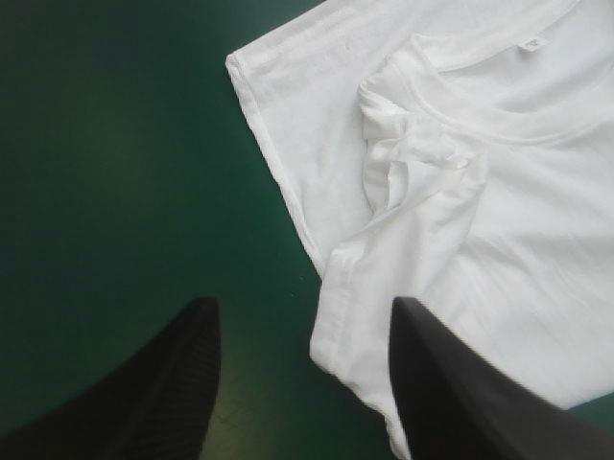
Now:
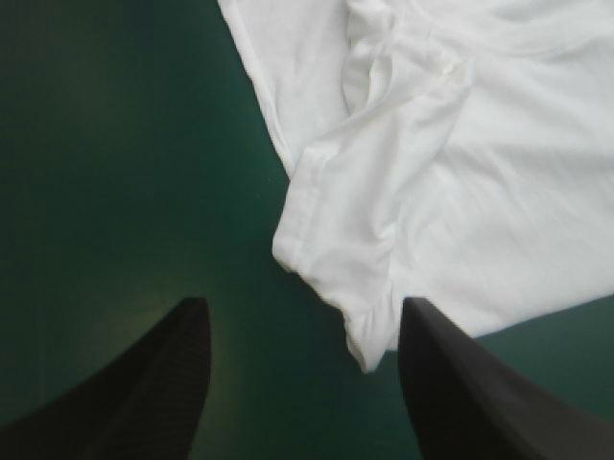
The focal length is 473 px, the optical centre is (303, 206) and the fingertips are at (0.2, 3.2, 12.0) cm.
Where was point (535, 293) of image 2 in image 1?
[570, 382]
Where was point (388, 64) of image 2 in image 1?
[404, 168]
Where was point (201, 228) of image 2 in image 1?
[241, 331]
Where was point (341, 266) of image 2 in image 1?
[377, 368]
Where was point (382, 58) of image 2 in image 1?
[398, 163]
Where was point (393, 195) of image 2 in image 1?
[421, 292]
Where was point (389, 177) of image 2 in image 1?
[416, 276]
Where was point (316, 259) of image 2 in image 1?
[353, 361]
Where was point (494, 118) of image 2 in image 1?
[512, 207]
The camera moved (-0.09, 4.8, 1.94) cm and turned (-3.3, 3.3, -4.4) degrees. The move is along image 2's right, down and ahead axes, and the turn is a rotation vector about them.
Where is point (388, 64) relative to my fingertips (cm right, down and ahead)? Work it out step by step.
In image 1: (404, 168)
Lens distortion: small
Corrected for the turn = (404, 168) rotated by (3.3, -3.3, 4.4) degrees = (380, 148)
Disparity in y = 148 − 64 = 84 px
Pixels from centre = 148 − 206 = -58 px
Depth = (focal length × move down − pixels from centre × move ahead) ÷ disparity = (473 × 4.8 − (-58) × 1.94) ÷ 84 = (2270.4 − (-112.52)) ÷ 84 = 2382.92 ÷ 84 = 28.4 cm
Right of the camera = (x − centre x) × depth ÷ focal length = (388 − 303) × 28.4 ÷ 473 = 5.1 cm
Down from the camera = (y − centre y) × depth ÷ focal length = (64 − 206) × 28.4 ÷ 473 = -8.5 cm
From the fingertips = (right, down, depth) − fingertips = (5.1, -8.5, 28.4) − (0.2, 3.2, 12.0) = (4.9, -11.7, 16.4) cm
If I closed now, would that point be between the fingertips? no
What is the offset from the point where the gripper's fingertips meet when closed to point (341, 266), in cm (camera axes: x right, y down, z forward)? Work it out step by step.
In image 1: (377, 368)
Lens distortion: small
Corrected for the turn = (377, 368) rotated by (3.3, -3.3, 4.4) degrees = (337, 341)
Disparity in y = 341 − 266 = 75 px
Pixels from centre = 341 − 206 = 135 px
Depth = (focal length × move down − pixels from centre × move ahead) ÷ disparity = (473 × 4.8 − 135 × 1.94) ÷ 75 = (2270.4 − 261.9) ÷ 75 = 2008.5 ÷ 75 = 26.8 cm
Right of the camera = (x − centre x) × depth ÷ focal length = (341 − 303) × 26.8 ÷ 473 = 2.2 cm
Down from the camera = (y − centre y) × depth ÷ focal length = (266 − 206) × 26.8 ÷ 473 = 3.4 cm
From the fingertips = (right, down, depth) − fingertips = (2.2, 3.4, 26.8) − (0.2, 3.2, 12.0) = (2.0, 0.2, 14.8) cm
If I closed now, would that point be between the fingertips? no
